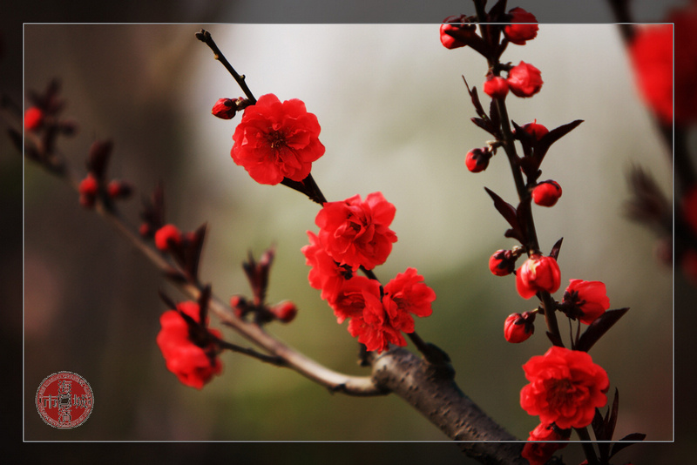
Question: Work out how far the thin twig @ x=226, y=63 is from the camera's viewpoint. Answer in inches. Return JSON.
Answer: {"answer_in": 8.7}

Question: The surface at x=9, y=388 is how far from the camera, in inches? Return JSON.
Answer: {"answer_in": 11.3}

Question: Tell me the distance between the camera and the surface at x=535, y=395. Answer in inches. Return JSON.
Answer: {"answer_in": 8.2}

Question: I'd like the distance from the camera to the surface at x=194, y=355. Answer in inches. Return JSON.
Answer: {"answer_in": 9.6}

